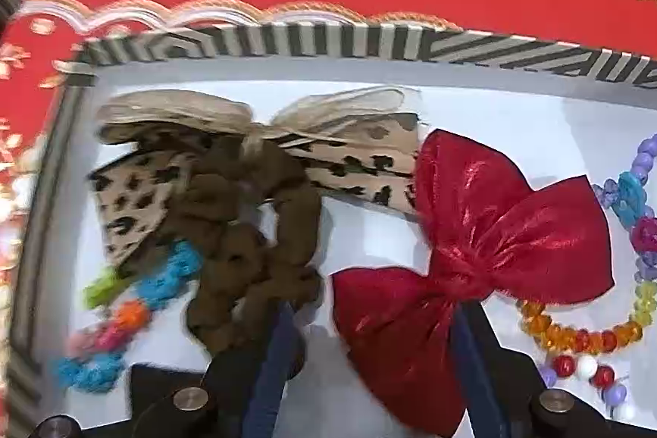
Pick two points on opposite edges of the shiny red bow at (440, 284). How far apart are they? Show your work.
Actual size: about 9.2 cm
Endpoints: (354, 365), (547, 186)
Size in pixels = sqrt((547 - 354)^2 + (365 - 186)^2) = 263 px
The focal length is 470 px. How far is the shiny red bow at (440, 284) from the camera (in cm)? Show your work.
Distance from the camera = focal length * actual size / size in pixels = 470 * 9.2 / 263 = 16.4 cm
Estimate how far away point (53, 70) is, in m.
0.20
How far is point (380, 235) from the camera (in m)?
0.17
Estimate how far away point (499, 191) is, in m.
0.16
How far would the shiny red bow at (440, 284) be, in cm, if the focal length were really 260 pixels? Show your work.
Distance from the camera = focal length * actual size / size in pixels = 260 * 9.2 / 263 = 9.1 cm
